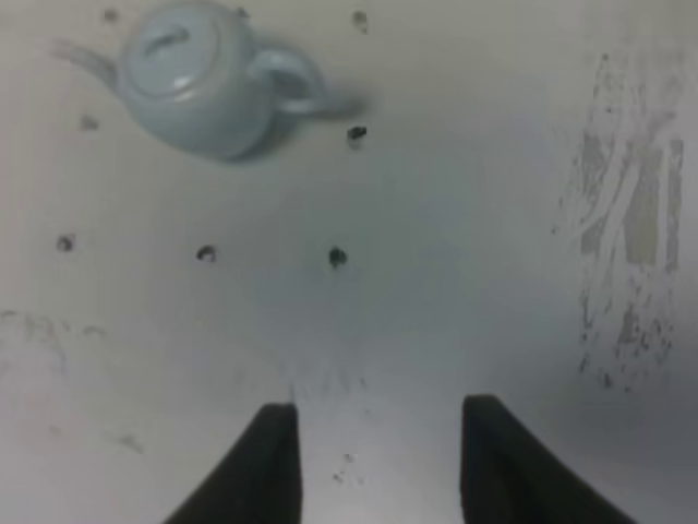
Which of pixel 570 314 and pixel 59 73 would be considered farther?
pixel 59 73

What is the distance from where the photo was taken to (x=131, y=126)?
0.386 meters

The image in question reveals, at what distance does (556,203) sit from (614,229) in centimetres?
2.9

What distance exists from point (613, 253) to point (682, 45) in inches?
4.37

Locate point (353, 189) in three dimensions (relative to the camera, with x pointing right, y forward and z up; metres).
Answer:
(0.001, 0.347, 0.039)

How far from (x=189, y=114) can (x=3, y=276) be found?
0.163 meters

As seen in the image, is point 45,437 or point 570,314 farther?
point 45,437

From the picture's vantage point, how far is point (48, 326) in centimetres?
36.7

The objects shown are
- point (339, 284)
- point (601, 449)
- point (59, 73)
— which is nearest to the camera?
point (601, 449)

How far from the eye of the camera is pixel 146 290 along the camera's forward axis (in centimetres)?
35.9

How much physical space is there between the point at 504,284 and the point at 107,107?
25.0 cm

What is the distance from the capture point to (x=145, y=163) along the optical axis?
0.378m

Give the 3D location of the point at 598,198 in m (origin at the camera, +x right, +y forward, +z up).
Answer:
(0.118, 0.319, 0.031)

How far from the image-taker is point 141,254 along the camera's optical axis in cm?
36.5

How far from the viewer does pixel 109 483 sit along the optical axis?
33.9 centimetres

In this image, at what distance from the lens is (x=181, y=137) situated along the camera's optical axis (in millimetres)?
316

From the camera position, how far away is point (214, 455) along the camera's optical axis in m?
0.330

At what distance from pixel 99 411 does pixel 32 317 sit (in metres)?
0.069

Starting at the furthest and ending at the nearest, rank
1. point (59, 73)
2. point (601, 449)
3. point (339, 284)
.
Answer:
point (59, 73) → point (339, 284) → point (601, 449)

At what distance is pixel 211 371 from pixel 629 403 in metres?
0.200

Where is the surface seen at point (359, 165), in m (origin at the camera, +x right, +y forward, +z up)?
(0.004, 0.350, 0.052)

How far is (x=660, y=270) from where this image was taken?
305mm
